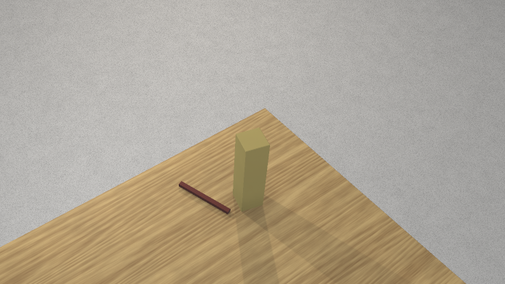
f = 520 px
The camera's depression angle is 47 degrees.
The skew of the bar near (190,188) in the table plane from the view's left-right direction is 32 degrees.
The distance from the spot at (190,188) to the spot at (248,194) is 5.1 inches.
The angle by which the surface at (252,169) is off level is 90 degrees.
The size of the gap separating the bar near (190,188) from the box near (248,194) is 0.8 inches.
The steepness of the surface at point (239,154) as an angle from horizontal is 90 degrees.
